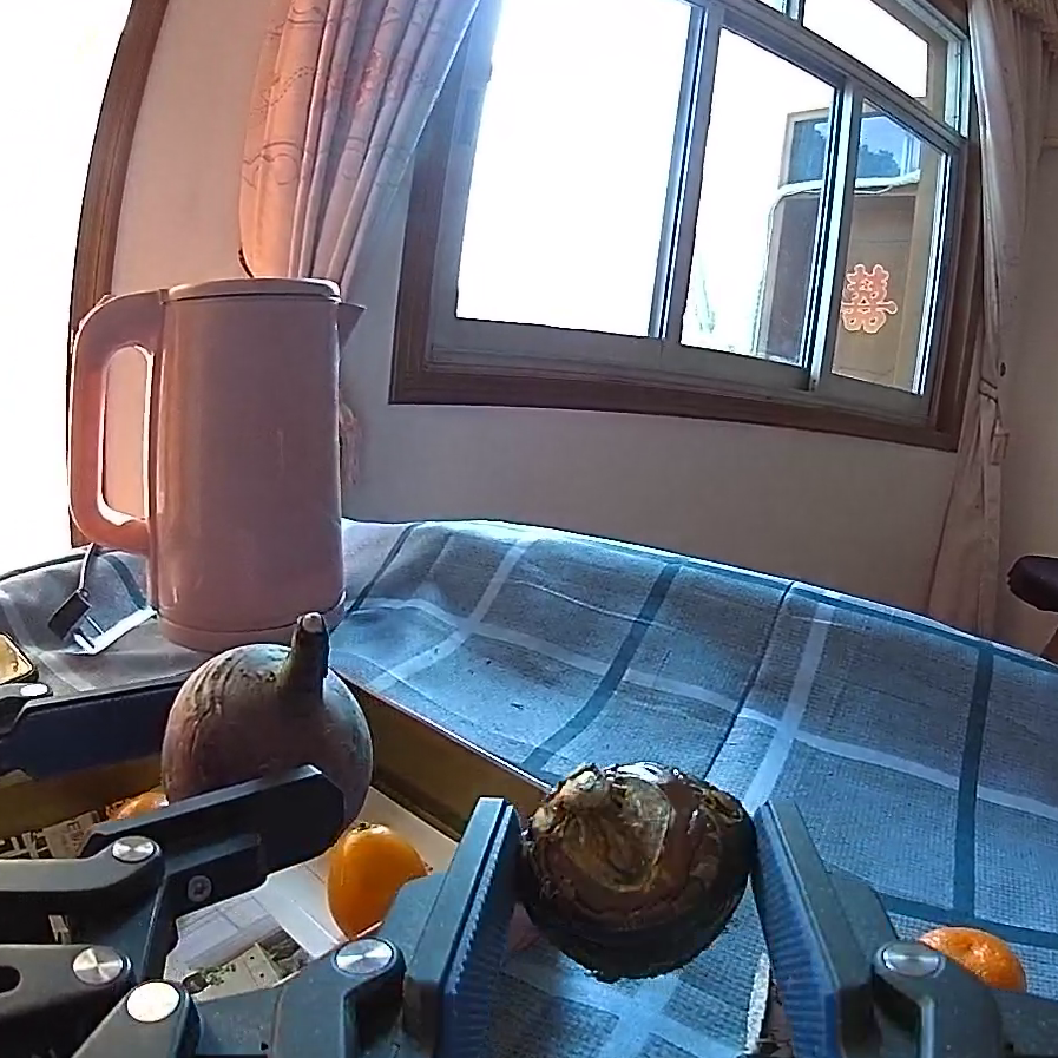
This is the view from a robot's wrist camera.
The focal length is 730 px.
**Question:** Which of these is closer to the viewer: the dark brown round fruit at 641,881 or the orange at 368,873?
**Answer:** The dark brown round fruit, it seems.

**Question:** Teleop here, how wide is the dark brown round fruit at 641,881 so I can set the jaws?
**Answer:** Something like 3.7 cm.

